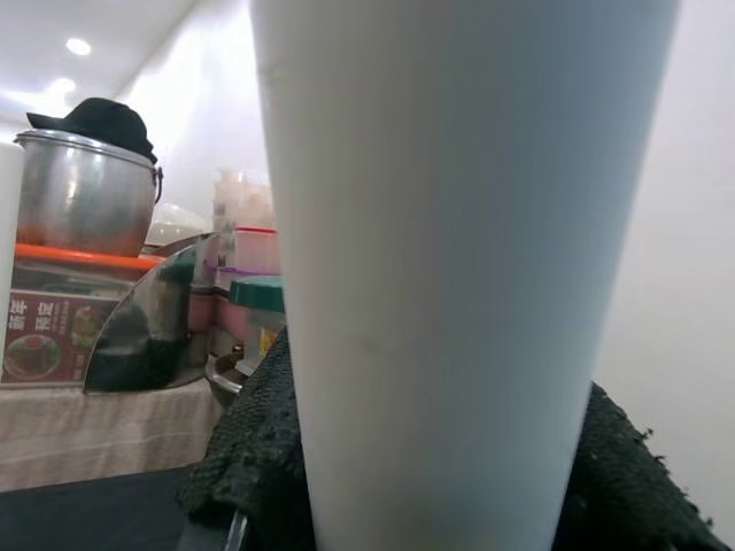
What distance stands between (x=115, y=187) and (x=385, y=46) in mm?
1150

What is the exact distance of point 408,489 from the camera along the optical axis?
0.202ft

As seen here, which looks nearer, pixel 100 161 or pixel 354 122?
pixel 354 122

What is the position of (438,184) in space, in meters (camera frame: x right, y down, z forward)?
(0.007, -0.009, 0.050)

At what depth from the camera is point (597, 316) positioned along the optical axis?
0.191 feet

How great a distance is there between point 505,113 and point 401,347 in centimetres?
2.9

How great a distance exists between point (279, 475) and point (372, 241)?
1.39 inches

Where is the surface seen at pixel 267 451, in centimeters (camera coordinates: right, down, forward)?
(-1.5, 2.5, 6.5)

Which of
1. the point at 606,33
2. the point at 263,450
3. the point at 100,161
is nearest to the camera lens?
the point at 606,33

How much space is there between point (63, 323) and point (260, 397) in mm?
1112

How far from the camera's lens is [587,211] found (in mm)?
51

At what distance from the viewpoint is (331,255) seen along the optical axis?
57 millimetres

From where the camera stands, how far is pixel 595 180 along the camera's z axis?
5.0 cm

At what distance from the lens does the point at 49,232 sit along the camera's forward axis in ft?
3.17

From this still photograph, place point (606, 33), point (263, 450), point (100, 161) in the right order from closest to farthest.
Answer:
1. point (606, 33)
2. point (263, 450)
3. point (100, 161)

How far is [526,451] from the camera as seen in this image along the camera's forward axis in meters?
0.06

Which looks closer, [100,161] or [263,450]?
[263,450]

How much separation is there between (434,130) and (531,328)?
2.5 cm

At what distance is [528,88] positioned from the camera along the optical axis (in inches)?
1.79

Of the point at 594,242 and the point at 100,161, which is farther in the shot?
the point at 100,161

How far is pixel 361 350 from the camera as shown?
2.31 inches

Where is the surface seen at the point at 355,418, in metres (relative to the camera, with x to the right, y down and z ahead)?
(-0.002, 0.019, 0.061)
